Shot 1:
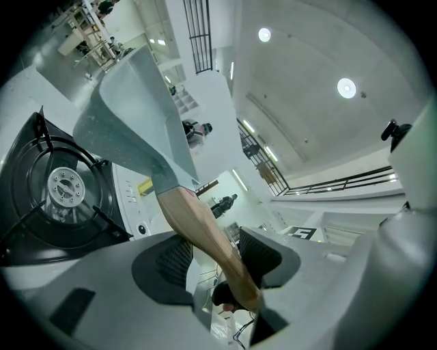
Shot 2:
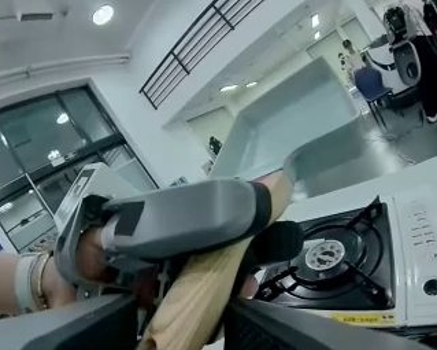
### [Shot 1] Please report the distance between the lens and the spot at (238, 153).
That's 2.57 m.

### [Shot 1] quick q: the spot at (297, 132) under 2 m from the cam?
no

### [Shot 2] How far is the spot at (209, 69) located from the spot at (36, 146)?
Around 4.27 m, point to point.

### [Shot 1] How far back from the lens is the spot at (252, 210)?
Close to 4.77 m.

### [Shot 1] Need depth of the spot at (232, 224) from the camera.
The depth is 4.59 m.

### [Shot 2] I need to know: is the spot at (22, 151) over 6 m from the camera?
no

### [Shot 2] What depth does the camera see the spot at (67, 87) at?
Depth: 4.38 m.

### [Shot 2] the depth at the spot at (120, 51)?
Roughly 5.36 m from the viewpoint.

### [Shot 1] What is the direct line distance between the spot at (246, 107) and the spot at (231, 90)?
They're about 1.76 m apart.

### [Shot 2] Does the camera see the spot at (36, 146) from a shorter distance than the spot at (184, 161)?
yes

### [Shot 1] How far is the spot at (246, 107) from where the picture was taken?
6.29 m from the camera.

